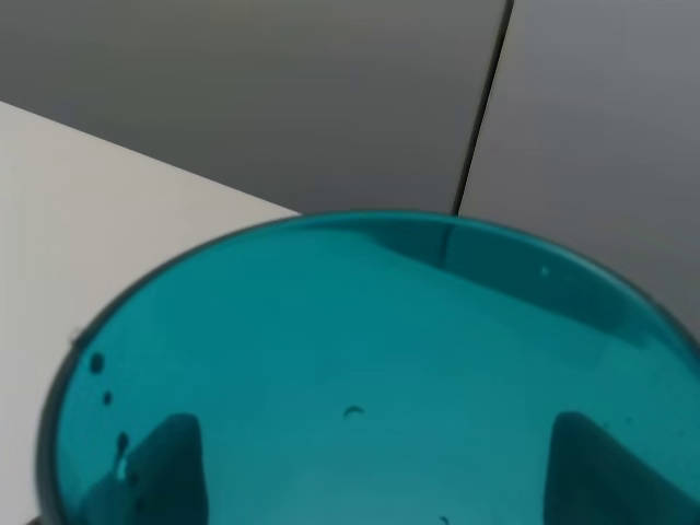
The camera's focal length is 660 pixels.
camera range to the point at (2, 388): 24 centimeters
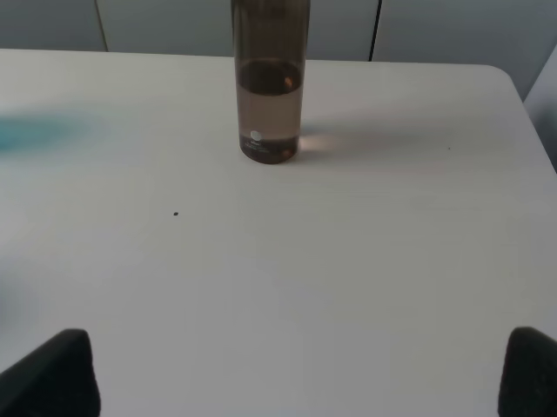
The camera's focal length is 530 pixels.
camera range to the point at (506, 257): 45 centimeters
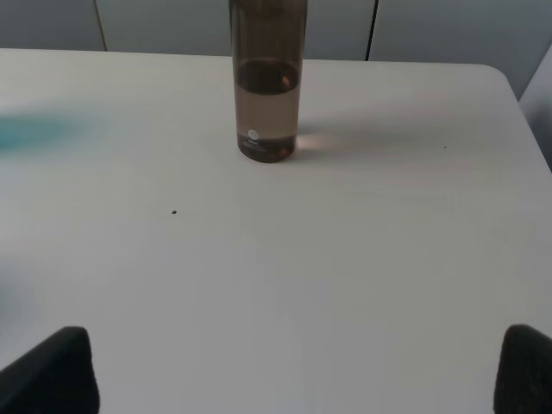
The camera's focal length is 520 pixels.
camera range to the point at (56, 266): 43 centimeters
